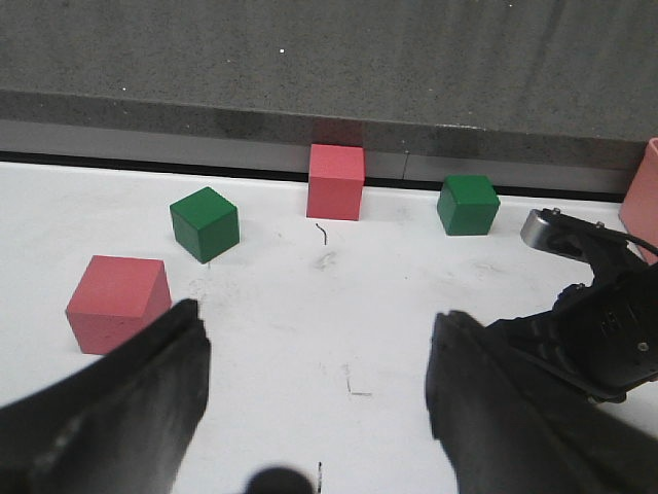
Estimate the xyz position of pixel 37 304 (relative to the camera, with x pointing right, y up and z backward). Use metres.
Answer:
(-0.266, -0.073, -0.463)

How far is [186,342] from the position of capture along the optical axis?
0.319 ft

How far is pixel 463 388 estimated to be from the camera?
0.101m

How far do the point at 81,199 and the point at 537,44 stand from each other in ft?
2.130

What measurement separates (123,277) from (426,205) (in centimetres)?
34.9

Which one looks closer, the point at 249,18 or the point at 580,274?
the point at 580,274

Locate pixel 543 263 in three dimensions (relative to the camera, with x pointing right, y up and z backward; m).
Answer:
(0.231, -0.043, -0.550)

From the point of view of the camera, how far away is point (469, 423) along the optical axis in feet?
0.319

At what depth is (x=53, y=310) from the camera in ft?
1.505

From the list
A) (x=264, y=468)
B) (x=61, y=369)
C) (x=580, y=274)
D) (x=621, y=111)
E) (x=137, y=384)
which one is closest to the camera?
(x=137, y=384)

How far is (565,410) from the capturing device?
7.8 centimetres

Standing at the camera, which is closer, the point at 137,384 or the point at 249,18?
the point at 137,384

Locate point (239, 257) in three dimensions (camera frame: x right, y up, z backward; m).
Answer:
(-0.094, -0.035, -0.523)

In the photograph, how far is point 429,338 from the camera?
0.468 m

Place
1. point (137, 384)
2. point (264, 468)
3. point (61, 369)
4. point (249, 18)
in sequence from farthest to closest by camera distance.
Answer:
point (249, 18)
point (61, 369)
point (264, 468)
point (137, 384)

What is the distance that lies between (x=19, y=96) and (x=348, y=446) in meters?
0.496

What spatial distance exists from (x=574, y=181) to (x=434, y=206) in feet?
0.584

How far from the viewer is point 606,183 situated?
0.625 metres

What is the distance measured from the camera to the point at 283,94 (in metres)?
0.586

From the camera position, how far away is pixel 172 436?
9.4 cm

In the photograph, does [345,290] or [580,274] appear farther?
[580,274]

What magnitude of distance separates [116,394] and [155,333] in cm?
1.9

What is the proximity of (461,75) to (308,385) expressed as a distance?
0.439 m
